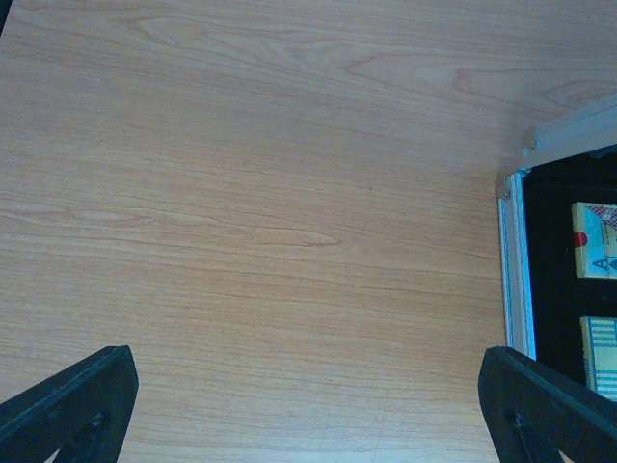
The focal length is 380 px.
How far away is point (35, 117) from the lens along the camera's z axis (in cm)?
31.7

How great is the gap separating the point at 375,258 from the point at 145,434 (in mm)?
226

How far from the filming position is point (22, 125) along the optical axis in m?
0.315

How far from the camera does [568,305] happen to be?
1.011 ft

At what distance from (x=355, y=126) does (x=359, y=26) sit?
0.106 m

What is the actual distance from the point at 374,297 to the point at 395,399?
0.083 metres

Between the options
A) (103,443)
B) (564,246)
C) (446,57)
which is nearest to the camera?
(103,443)

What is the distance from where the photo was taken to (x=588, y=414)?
6.0cm

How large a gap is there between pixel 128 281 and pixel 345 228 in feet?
0.598

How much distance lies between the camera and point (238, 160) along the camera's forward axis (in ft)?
1.070

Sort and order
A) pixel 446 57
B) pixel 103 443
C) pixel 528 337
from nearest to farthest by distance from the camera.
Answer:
pixel 103 443
pixel 528 337
pixel 446 57

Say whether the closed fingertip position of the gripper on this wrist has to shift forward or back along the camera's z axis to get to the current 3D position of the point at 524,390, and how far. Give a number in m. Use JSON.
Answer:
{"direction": "back", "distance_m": 0.019}

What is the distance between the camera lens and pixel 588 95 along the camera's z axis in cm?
37.1

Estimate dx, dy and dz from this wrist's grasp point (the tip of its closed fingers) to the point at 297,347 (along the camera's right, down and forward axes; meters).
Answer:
(-0.007, 0.057, 0.207)

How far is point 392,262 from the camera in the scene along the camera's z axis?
1.056 ft

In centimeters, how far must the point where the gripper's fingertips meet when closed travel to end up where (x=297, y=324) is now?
21.4

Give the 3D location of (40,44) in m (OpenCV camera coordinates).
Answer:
(-0.233, -0.167, 0.330)

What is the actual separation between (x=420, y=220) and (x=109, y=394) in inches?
11.47

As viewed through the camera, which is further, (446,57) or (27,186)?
(446,57)

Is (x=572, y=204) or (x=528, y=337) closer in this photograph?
(x=528, y=337)

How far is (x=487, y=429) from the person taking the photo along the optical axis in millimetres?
303

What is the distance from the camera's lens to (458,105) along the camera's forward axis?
0.356 meters

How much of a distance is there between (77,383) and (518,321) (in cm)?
31.8

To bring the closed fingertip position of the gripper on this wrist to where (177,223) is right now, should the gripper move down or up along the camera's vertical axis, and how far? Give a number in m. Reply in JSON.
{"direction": "up", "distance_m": 0.043}

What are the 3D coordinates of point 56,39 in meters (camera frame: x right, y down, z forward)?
(-0.221, -0.173, 0.332)

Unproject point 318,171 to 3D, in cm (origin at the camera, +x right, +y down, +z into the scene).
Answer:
(1.2, -5.4, 33.1)
